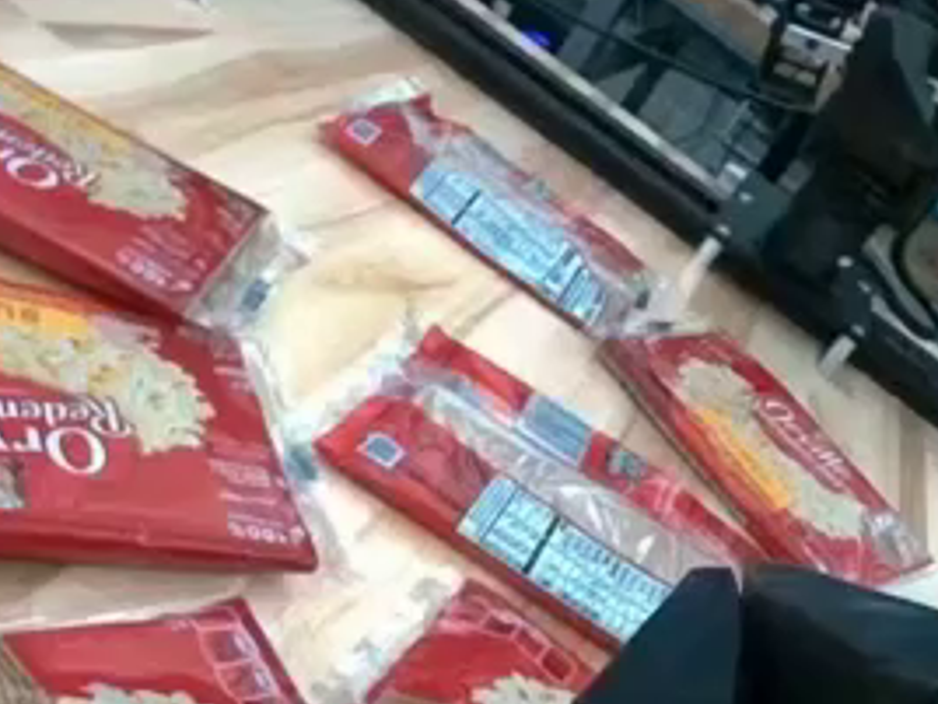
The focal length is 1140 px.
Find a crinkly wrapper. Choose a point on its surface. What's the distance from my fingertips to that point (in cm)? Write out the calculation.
Where the fingertips would meet: at (734, 618), depth ≈ 11.0 cm
Crinkly wrapper: at (404, 145), depth ≈ 58.7 cm
Forward = object depth - fingertip depth = 58.7 - 11.0 = 47.7 cm
Right of the fingertips ≈ -12.7 cm
Down from the fingertips ≈ -16.1 cm
Distance = sqrt(forward^2 + right^2 + down^2) = sqrt(47.7^2 + (-12.7)^2 + (-16.1)^2) = 51.9 cm
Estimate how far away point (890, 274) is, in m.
0.761
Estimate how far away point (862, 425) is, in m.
0.704
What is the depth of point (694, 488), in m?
0.512
